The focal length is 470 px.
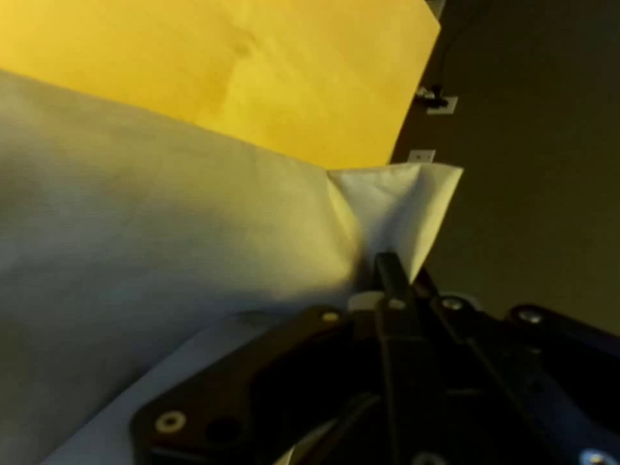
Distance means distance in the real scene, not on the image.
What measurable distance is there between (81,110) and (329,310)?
9.8 centimetres

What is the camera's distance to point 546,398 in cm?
8.4

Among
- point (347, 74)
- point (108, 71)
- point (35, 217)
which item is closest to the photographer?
point (35, 217)

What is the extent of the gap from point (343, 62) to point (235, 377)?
0.216 m

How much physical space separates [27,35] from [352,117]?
0.171m

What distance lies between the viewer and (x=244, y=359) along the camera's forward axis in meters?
0.102

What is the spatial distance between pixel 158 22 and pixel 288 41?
71 millimetres

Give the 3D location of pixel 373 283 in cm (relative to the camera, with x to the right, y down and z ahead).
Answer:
(2.2, 1.8, 16.6)

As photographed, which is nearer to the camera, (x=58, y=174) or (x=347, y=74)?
(x=58, y=174)

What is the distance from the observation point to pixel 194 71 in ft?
0.661

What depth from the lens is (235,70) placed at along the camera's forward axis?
217 mm

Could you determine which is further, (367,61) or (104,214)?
(367,61)

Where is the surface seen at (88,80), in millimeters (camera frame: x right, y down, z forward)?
(-80, -55, 171)

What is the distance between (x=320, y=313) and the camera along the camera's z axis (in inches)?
4.71

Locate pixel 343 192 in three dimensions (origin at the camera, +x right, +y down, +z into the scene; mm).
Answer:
(12, -14, 167)

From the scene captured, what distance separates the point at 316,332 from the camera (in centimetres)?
11.2

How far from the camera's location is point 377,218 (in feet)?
0.546

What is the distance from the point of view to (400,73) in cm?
30.9

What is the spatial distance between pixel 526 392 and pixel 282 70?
194 mm

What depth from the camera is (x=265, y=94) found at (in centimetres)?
23.2

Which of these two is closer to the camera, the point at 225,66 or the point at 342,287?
the point at 342,287

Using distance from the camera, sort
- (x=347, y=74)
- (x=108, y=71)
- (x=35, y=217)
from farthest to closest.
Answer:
(x=347, y=74)
(x=108, y=71)
(x=35, y=217)

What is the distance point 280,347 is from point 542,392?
0.173 ft
